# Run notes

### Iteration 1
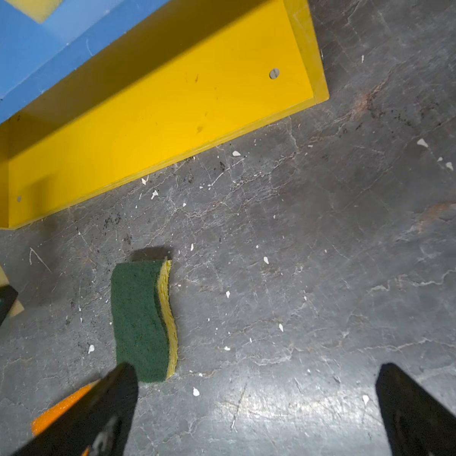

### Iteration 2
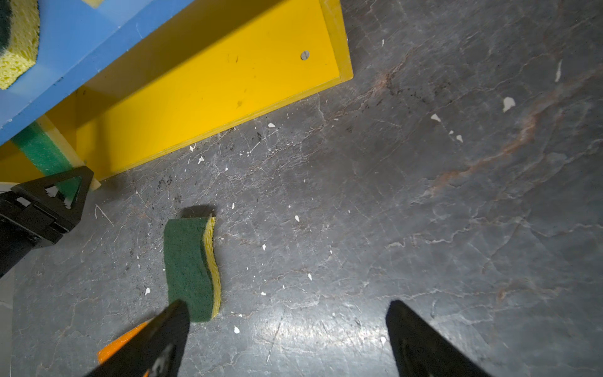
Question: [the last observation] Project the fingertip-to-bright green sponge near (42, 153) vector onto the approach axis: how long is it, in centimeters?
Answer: 21.1 cm

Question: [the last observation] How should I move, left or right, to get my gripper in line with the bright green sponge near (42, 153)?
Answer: Left

